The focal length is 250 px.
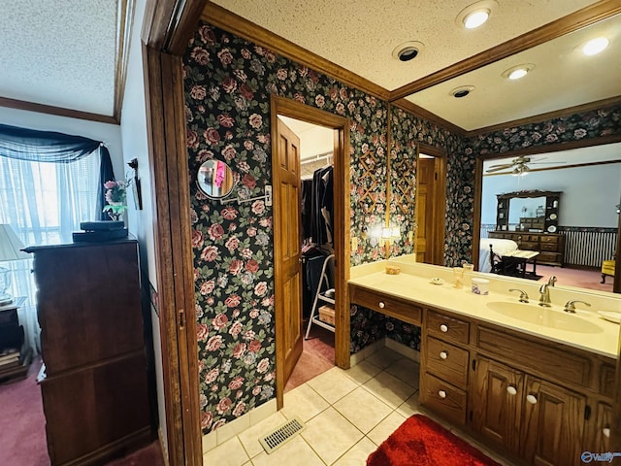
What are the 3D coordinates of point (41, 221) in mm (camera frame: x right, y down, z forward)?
(-2729, -113, 2494)

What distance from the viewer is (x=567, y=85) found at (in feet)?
4.87

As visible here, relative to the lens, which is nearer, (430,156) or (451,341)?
(451,341)

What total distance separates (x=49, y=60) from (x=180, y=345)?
2.19m

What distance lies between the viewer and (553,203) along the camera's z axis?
147cm

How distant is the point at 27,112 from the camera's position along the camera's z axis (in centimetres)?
238

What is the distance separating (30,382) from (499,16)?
441 cm

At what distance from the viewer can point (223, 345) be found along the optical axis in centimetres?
150

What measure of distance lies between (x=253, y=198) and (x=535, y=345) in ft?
5.61

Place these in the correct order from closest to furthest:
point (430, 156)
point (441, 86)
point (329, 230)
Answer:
1. point (441, 86)
2. point (430, 156)
3. point (329, 230)

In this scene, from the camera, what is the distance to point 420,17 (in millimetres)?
1353

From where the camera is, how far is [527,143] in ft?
5.44

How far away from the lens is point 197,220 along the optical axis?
1376mm

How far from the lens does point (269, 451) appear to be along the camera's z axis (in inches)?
58.4

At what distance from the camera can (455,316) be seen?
60.0 inches

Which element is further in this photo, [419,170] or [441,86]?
[419,170]

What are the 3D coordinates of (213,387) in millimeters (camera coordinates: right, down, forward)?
(-584, 937, 1489)

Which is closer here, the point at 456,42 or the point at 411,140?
the point at 456,42

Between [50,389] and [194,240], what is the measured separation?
44.4 inches

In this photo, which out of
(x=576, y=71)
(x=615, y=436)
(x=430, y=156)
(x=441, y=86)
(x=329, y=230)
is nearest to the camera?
(x=615, y=436)

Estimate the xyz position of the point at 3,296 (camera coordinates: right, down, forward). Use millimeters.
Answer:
(-2891, 598, 2316)

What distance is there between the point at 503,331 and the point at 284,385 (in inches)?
62.5

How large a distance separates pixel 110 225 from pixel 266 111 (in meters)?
1.28
